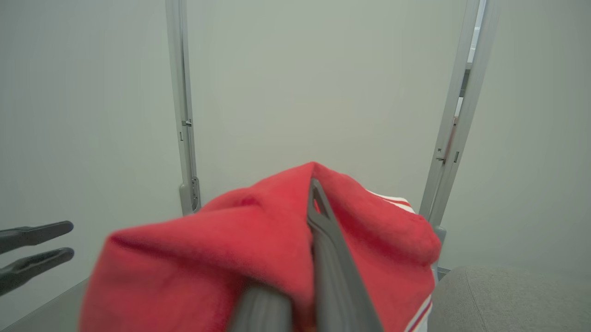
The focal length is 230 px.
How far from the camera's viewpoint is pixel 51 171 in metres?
0.533

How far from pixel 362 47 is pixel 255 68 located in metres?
0.378

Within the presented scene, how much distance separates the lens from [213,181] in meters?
1.026

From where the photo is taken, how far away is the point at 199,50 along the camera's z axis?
0.877m

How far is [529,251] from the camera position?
26.14 inches

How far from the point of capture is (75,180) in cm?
58.3

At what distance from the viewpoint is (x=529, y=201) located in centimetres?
63.8

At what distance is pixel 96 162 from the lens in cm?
62.7

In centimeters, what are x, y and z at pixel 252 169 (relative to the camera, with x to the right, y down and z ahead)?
(-17.3, 1.7, 94.1)

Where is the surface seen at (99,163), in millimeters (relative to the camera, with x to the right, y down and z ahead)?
(-562, -9, 636)

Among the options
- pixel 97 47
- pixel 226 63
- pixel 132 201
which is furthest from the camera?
pixel 226 63

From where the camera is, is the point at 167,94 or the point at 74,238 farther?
the point at 167,94

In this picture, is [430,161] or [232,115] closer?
[430,161]

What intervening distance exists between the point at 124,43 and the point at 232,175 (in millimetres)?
577

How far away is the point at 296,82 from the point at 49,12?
0.658 m

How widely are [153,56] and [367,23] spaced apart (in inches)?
27.32

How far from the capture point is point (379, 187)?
0.784m

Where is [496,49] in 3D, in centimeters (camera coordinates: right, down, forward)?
(55.3, -32.0, 58.8)

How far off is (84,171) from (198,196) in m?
0.504

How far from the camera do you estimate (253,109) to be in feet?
2.851

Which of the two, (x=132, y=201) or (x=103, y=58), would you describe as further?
(x=132, y=201)

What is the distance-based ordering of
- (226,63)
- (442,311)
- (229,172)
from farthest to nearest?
(229,172) > (226,63) > (442,311)

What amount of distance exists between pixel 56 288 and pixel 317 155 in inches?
33.77
